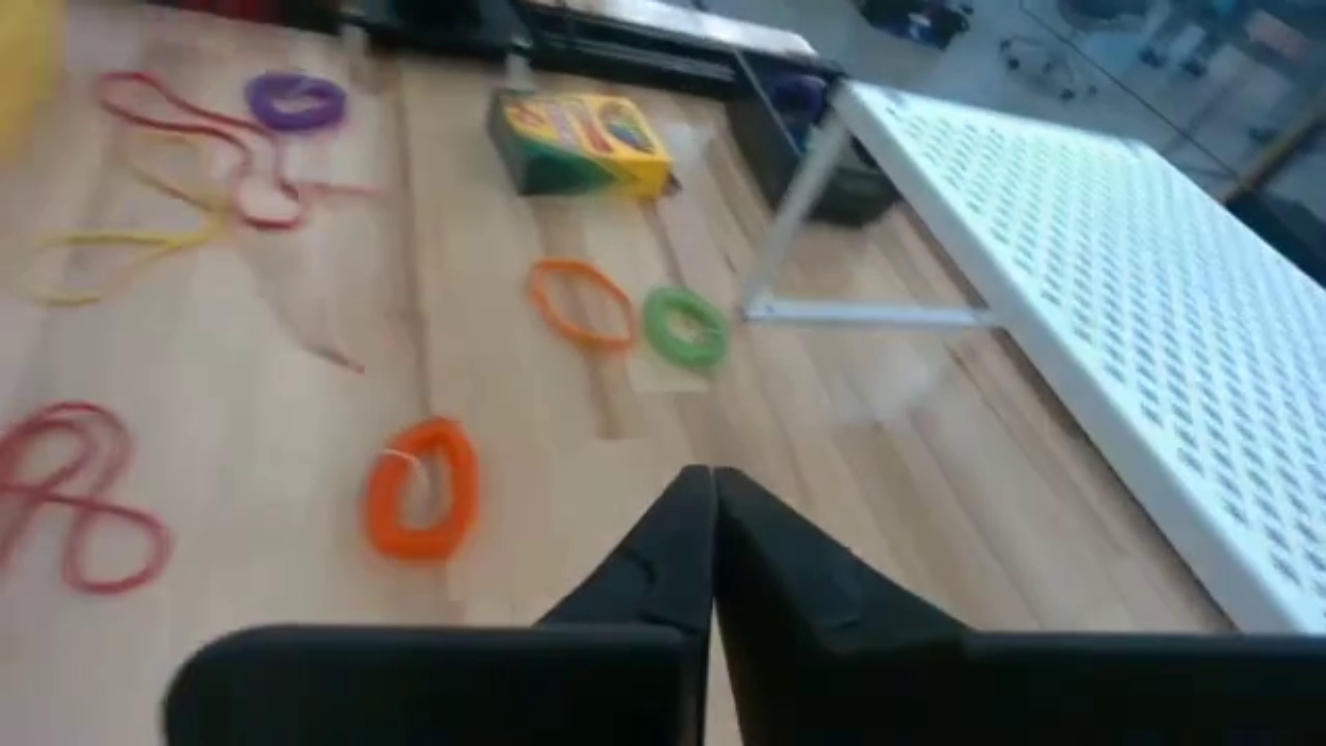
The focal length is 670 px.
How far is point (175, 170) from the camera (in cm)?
32.3
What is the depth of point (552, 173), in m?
0.394
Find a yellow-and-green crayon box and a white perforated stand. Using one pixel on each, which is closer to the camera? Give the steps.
Yellow-and-green crayon box: at (577, 141), depth ≈ 40.1 cm
White perforated stand: at (1163, 318), depth ≈ 23.9 cm
Compare the depths: 23.9 < 40.1
Closer: white perforated stand
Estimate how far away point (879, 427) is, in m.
0.362
